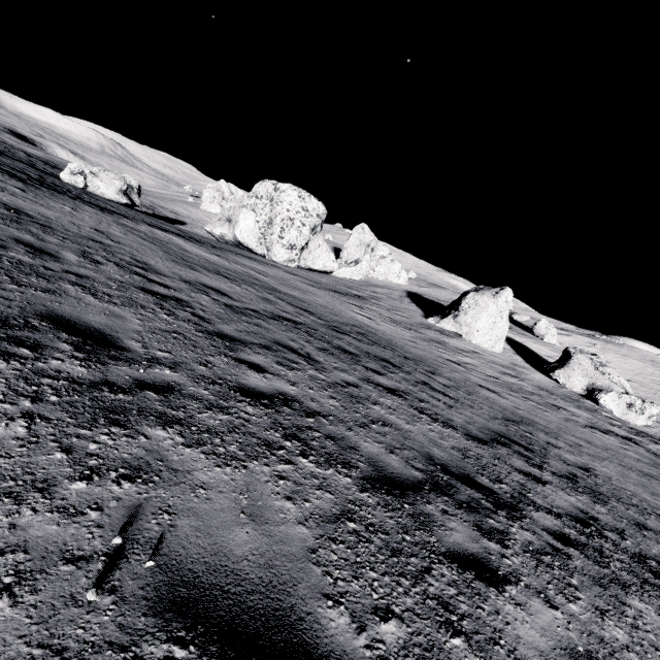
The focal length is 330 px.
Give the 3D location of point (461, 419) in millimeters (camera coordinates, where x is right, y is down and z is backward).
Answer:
(3278, 2224, -8227)

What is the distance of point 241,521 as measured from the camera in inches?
103

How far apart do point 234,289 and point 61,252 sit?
4895 mm

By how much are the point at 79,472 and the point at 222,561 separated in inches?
48.4

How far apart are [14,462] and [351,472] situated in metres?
3.04

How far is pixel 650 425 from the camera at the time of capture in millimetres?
20641

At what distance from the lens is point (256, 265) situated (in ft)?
70.0

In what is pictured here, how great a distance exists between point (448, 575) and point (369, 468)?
141 centimetres

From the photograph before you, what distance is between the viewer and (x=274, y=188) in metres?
31.2

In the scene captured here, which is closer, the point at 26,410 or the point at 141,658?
the point at 141,658

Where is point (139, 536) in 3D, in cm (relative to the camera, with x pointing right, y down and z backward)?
(-124, 135, -215)

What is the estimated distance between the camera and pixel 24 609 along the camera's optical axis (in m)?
1.60

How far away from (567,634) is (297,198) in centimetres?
3166

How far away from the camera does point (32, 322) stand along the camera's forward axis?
407 centimetres

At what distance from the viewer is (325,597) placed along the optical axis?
2.30m

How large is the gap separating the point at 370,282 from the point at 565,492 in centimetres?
3889

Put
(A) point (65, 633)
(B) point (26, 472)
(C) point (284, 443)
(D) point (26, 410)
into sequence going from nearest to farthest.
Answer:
(A) point (65, 633), (B) point (26, 472), (D) point (26, 410), (C) point (284, 443)

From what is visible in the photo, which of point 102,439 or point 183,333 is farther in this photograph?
point 183,333

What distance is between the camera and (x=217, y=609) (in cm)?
194

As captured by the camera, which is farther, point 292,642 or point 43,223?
point 43,223

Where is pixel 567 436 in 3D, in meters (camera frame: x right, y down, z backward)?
(8.27, 3.71, -11.48)

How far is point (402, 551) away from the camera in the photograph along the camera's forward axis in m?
3.06

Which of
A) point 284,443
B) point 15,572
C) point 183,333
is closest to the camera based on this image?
point 15,572
